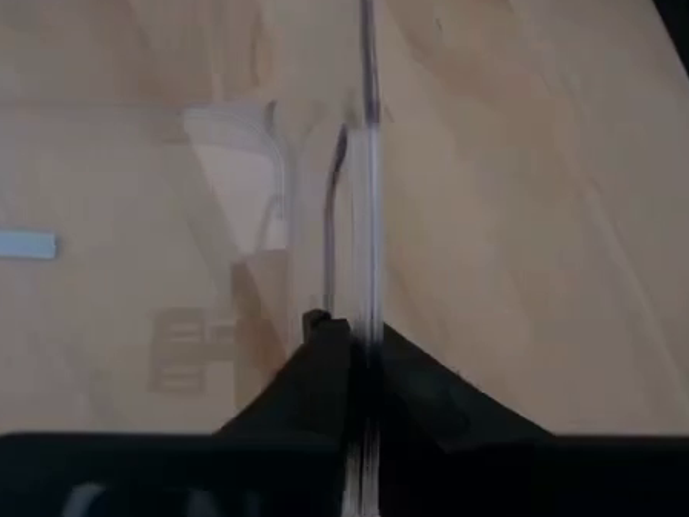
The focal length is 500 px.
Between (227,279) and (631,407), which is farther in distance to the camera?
(631,407)

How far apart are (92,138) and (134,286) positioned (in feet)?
0.192

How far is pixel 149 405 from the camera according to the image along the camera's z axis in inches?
7.14

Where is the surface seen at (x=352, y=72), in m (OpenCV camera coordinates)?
(0.003, -0.076, 0.202)

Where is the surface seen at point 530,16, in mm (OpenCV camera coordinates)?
(80, -104, 217)

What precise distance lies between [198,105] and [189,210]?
4.2 cm

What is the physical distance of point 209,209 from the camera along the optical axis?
0.621ft

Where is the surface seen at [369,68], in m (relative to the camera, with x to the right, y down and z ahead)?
(0.010, -0.079, 0.207)

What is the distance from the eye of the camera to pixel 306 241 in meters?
0.195

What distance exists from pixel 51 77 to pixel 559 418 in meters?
0.243

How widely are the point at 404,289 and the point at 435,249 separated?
2.1 centimetres

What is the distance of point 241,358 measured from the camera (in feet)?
0.617

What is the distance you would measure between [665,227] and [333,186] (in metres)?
0.146

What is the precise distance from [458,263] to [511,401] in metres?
0.060

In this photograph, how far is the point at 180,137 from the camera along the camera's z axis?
0.189 m

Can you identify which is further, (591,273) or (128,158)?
(591,273)

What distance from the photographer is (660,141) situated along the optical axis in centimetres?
22.4

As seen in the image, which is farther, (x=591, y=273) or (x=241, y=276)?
(x=591, y=273)

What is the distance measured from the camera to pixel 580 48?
220 millimetres

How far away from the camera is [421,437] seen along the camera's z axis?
65mm

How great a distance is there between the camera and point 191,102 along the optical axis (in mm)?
190
